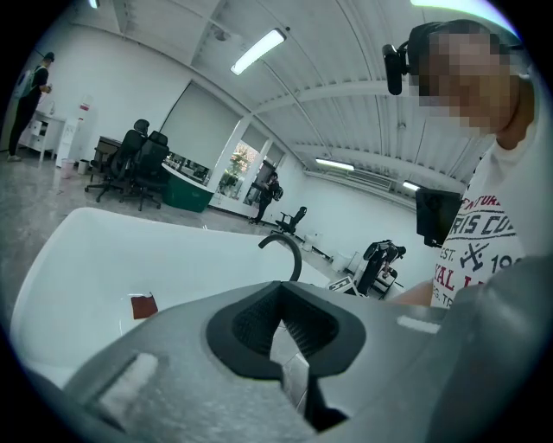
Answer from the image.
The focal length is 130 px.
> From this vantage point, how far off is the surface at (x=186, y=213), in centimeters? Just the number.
220.2
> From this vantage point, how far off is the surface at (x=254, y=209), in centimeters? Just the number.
422.0
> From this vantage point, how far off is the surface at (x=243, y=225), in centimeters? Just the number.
327.4
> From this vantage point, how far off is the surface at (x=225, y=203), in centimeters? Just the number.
350.0
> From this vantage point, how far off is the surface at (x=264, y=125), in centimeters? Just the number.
321.1
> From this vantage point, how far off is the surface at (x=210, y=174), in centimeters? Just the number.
306.0
